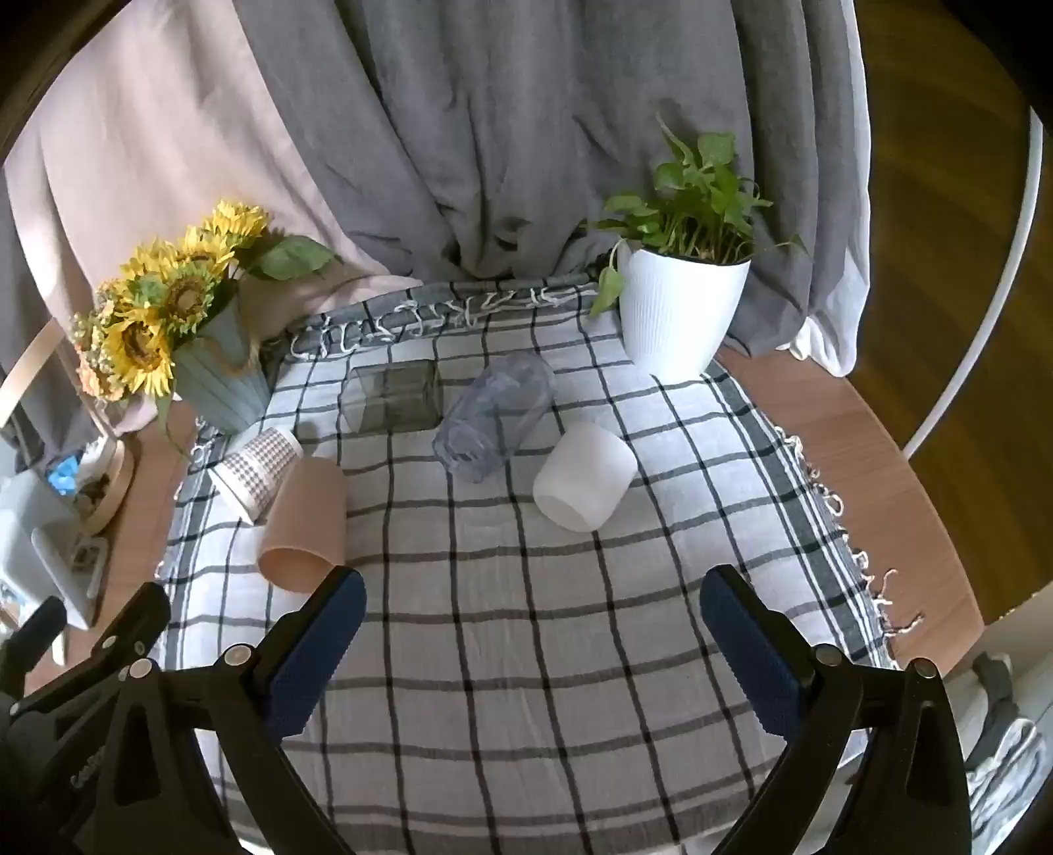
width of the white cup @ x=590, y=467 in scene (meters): 0.063
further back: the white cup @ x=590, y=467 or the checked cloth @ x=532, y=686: white cup
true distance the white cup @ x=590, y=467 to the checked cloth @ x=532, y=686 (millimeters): 164
